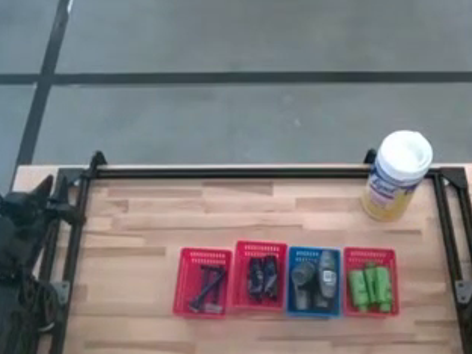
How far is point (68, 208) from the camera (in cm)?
90.5
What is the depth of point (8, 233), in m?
0.823
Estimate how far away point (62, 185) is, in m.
0.968
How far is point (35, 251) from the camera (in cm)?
91.3
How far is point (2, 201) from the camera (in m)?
0.882
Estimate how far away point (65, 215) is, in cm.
90.6
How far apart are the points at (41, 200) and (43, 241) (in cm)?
10.1
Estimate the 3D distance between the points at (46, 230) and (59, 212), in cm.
5.5
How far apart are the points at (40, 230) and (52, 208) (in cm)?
4.9
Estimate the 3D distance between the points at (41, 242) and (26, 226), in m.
0.042
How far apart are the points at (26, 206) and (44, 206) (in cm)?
10.9
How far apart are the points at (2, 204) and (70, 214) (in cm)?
12.2
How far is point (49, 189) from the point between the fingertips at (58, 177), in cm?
3.1
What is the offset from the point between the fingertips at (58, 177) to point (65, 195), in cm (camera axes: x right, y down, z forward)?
2.2, 3.9, -1.8
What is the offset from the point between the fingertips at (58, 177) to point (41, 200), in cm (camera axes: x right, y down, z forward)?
-3.0, 4.8, -1.1
